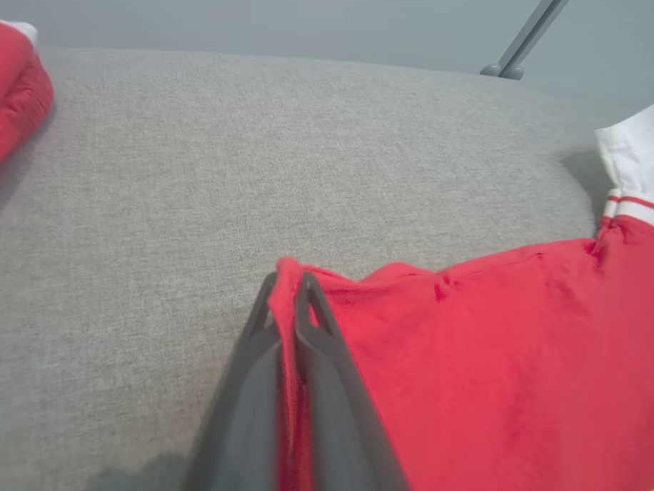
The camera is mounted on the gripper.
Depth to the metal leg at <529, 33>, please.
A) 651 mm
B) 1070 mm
A
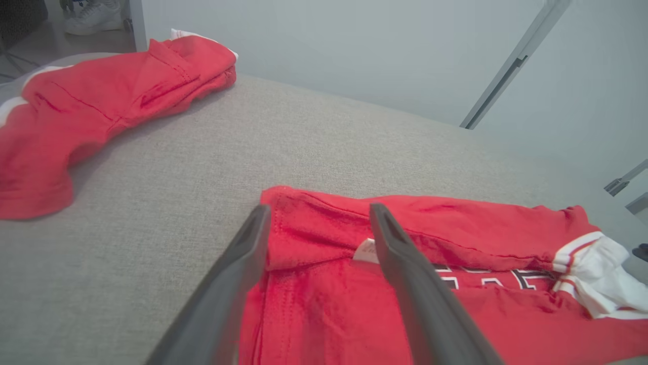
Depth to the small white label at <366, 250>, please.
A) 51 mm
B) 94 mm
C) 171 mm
C
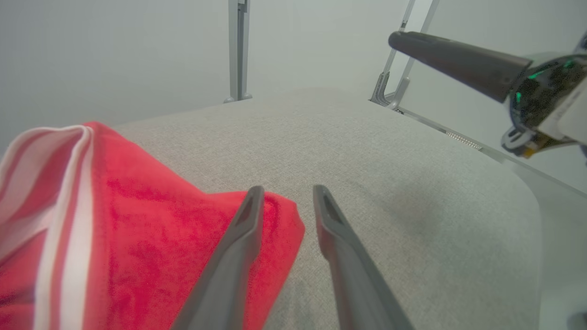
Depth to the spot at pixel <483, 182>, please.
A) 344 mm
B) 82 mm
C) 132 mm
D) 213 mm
A
